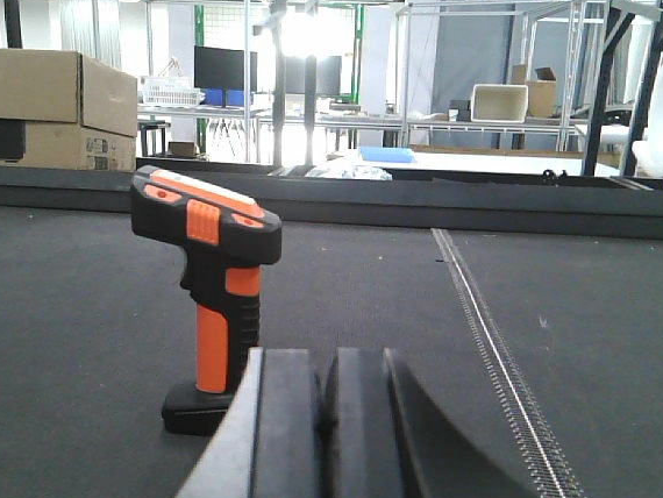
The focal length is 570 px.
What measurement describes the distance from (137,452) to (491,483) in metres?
0.370

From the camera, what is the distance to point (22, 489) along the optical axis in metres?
0.359

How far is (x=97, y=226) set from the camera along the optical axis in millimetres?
993

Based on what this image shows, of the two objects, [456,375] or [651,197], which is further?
[651,197]

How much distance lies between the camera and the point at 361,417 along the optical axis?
0.096 m

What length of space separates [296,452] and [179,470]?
0.329m

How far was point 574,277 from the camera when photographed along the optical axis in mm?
800

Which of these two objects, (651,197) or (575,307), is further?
(651,197)

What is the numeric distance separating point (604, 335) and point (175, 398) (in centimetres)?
44.5

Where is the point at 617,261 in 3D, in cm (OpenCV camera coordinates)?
(43.0, 1.8, 88.6)

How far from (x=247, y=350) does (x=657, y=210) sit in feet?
2.896

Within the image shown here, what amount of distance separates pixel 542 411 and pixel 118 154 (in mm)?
1064

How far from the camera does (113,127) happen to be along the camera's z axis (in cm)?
122.1

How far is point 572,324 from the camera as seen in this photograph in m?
0.644

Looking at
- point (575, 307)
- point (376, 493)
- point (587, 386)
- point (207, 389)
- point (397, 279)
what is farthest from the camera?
point (397, 279)

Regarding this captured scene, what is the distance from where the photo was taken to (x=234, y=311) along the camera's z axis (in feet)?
1.329

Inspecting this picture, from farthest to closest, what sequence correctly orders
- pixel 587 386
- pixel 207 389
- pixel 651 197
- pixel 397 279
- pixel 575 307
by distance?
1. pixel 651 197
2. pixel 397 279
3. pixel 575 307
4. pixel 587 386
5. pixel 207 389

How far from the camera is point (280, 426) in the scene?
9.3 cm

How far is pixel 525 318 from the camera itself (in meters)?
0.655

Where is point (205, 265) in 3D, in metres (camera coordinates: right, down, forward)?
(-0.086, 0.011, 0.394)

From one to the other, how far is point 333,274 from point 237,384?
1.258 ft

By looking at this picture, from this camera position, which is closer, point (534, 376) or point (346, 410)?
point (346, 410)

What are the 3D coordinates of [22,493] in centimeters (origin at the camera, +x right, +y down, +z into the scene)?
(-18.7, 14.9, 35.5)
